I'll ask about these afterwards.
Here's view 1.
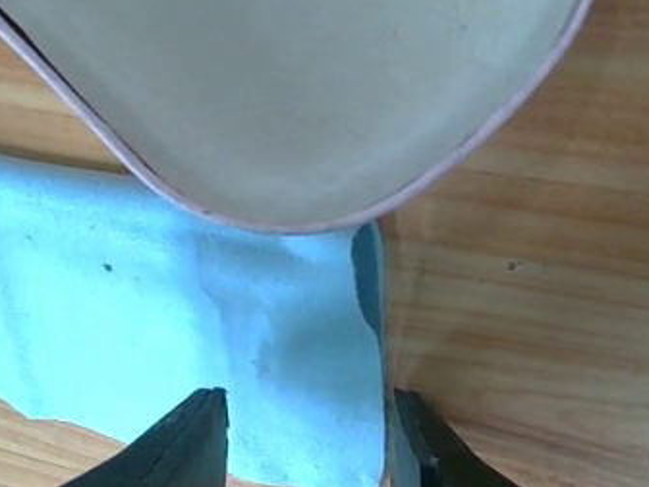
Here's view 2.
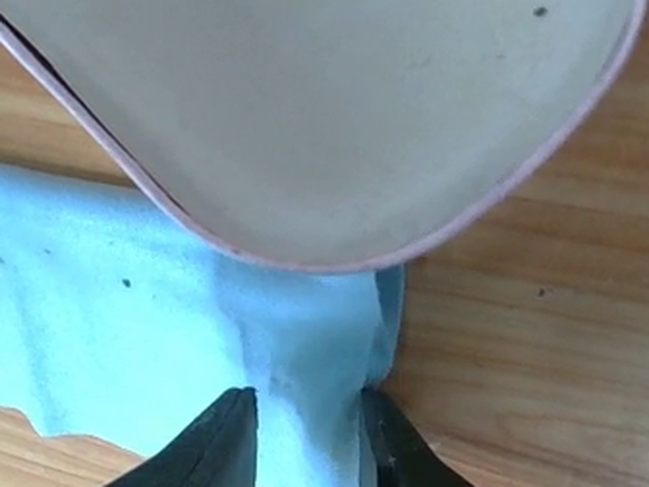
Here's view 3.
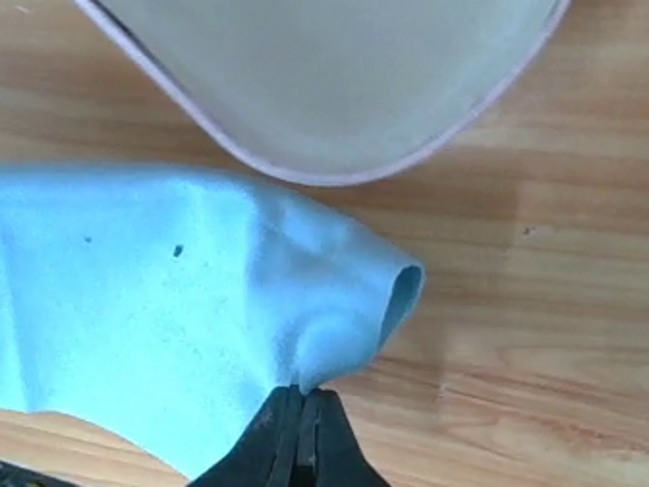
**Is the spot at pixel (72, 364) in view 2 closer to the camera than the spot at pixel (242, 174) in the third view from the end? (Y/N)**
N

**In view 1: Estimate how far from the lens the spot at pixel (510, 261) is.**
about 0.127 m

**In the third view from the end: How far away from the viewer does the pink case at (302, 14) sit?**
about 0.105 m

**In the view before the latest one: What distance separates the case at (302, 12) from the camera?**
about 0.103 m

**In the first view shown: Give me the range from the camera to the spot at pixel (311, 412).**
about 0.156 m

